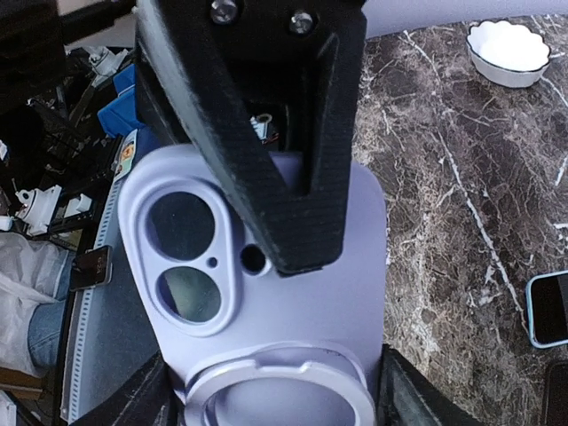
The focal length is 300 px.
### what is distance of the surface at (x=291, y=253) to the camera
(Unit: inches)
2.4 in.

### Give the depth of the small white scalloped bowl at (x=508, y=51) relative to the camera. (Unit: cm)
34.4 cm.

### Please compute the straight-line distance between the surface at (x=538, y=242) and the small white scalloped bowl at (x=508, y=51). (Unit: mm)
320 mm.

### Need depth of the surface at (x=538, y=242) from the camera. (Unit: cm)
25.0 cm.

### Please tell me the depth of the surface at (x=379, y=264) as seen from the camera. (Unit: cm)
7.8 cm.

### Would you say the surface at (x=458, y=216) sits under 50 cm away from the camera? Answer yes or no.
Yes.

